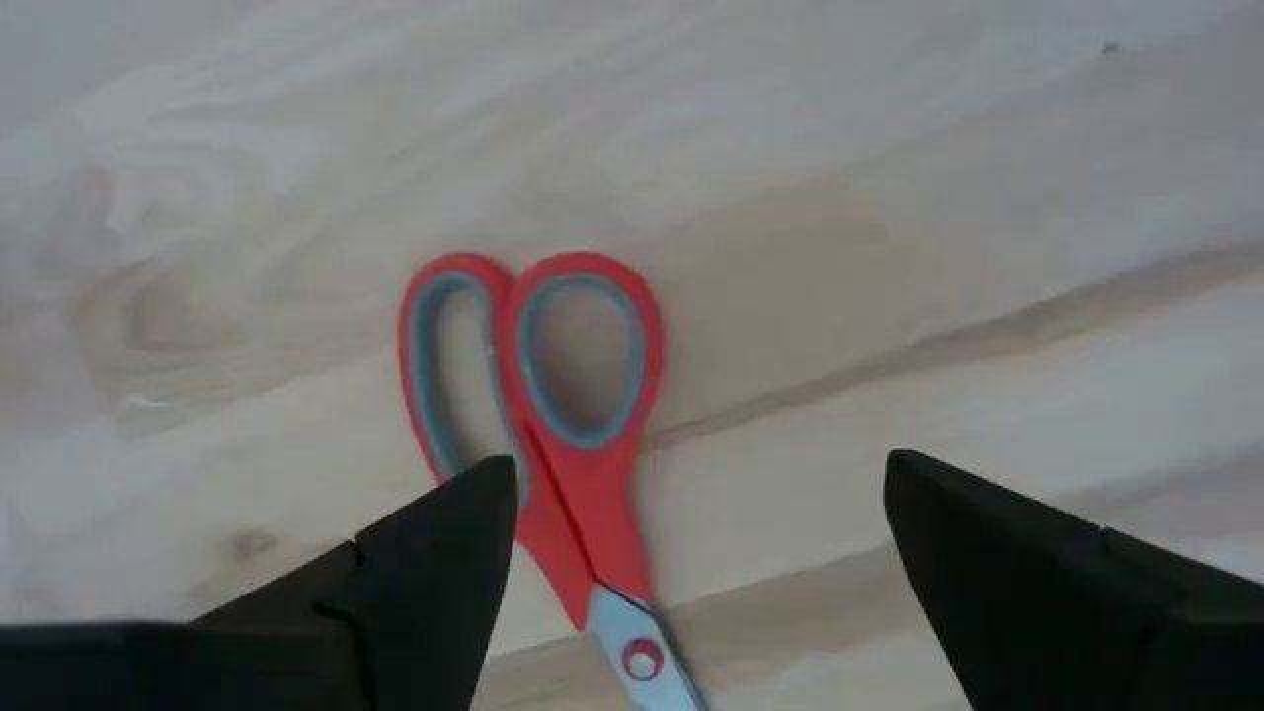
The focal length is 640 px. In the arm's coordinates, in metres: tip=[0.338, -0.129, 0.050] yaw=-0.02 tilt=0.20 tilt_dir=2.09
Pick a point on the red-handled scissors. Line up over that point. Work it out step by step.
Red-handled scissors: pixel (577, 461)
Spot straight below the gripper: (700, 395)
Gap right in the picture ≈ -0.032 m
Gap up in the picture ≈ -0.017 m
Picture right, in the arm's axes = (cos(yaw), sin(yaw)) = (cos(-0.02), sin(-0.02)) = (1.000, -0.020)
Picture up, in the arm's axes = (-sin(yaw), cos(yaw)) = (0.020, 1.000)
Move = gap right × picture right + gap up × picture up = -0.032 × (1.000, -0.020) + (-0.017) × (0.020, 1.000) = (-0.032, -0.016) m
New position = tip + move = (0.338, -0.129) + (-0.032, -0.016) = (0.306, -0.145) m
Distance to move = √((-0.032)² + (-0.016)²) = 0.036 m
Lined up before moving (within 0.02 m)? 0.036 ≥ 0.02, so no
